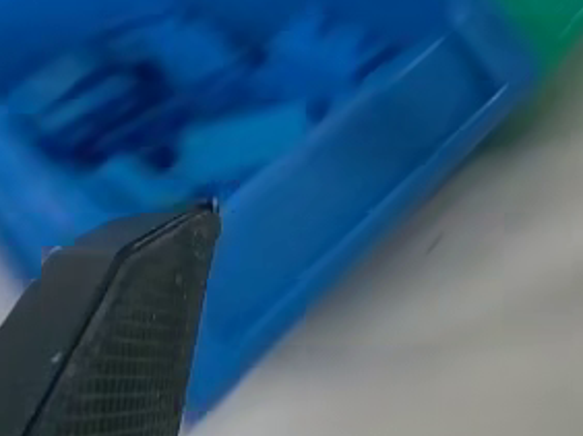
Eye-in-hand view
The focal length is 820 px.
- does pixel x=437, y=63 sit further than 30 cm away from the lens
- no
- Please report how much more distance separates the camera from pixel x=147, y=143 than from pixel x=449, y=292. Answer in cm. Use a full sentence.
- The front-to-back separation from pixel x=449, y=292 back to pixel x=147, y=143 is 3.6 cm.
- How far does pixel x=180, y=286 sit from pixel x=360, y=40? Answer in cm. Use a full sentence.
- From pixel x=360, y=40 to pixel x=180, y=286 it is 14.2 cm.
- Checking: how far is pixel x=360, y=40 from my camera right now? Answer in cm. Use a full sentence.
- Pixel x=360, y=40 appears at a camera distance of 21.9 cm.
